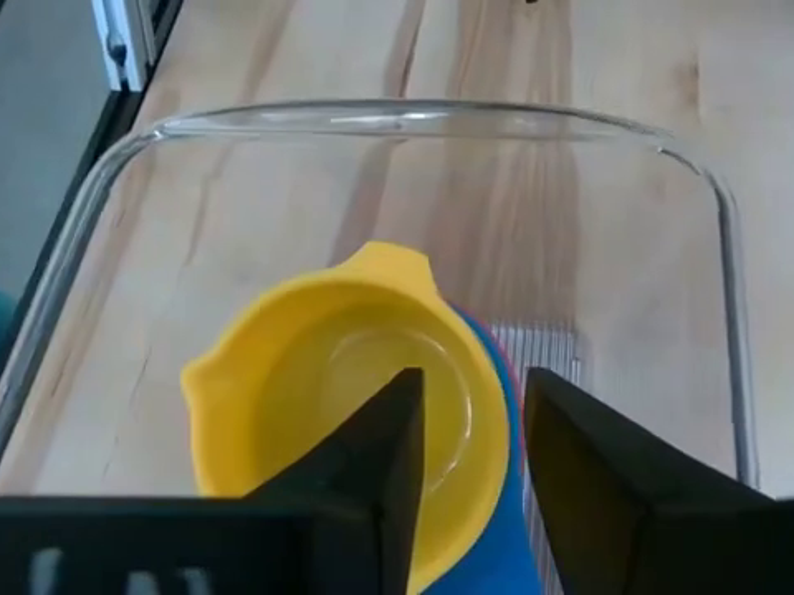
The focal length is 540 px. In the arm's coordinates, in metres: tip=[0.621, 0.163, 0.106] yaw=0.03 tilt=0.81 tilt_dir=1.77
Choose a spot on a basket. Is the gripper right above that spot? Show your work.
Basket: pixel (404, 116)
Spot straight below the gripper: (501, 463)
Error right in the image ≈ -0.036 m
Error up in the image ≈ 0.159 m
Image right, in the arm's axes = (cos(yaw), sin(yaw)) = (cos(0.03), sin(0.03)) = (1.000, 0.030)
Image up, in the arm's axes = (-sin(yaw), cos(yaw)) = (-0.030, 1.000)
Move = error right × image right + error up × image up = -0.036 × (1.000, 0.030) + 0.159 × (-0.030, 1.000) = (-0.041, 0.158) m
Goal = tip + move = (0.621, 0.163) + (-0.041, 0.158) = (0.580, 0.321) m
Length of the move = √((-0.041)² + 0.158²) = 0.163 m
Lined up (within 0.02 m)? 0.163 ≥ 0.02, so no
